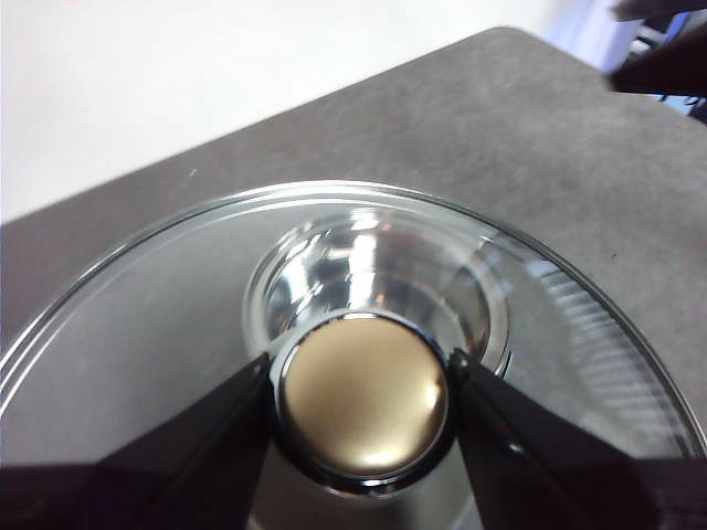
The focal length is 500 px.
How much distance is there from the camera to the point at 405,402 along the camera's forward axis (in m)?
0.110

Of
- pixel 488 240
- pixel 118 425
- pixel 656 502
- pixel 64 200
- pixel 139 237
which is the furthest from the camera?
pixel 64 200

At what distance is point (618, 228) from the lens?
695 millimetres

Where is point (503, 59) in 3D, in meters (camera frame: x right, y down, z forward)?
(0.277, -0.405, 0.987)

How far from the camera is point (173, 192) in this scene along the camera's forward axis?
0.737 metres

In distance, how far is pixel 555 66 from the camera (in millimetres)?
968

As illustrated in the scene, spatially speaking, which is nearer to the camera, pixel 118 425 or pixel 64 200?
pixel 118 425

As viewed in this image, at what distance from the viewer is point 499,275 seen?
0.735 ft

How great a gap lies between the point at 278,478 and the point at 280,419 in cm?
2.3

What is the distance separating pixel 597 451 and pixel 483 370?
3.7cm

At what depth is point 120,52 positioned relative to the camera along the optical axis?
0.648 m

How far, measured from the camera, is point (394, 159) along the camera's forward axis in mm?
785

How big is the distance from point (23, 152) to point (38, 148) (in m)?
0.018

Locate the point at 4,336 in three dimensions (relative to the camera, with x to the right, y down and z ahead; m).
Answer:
(-0.407, 0.081, 0.574)

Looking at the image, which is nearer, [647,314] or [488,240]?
[488,240]

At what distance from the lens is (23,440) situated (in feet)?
1.664

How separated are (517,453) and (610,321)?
0.409 ft

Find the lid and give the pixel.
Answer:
(165, 299)
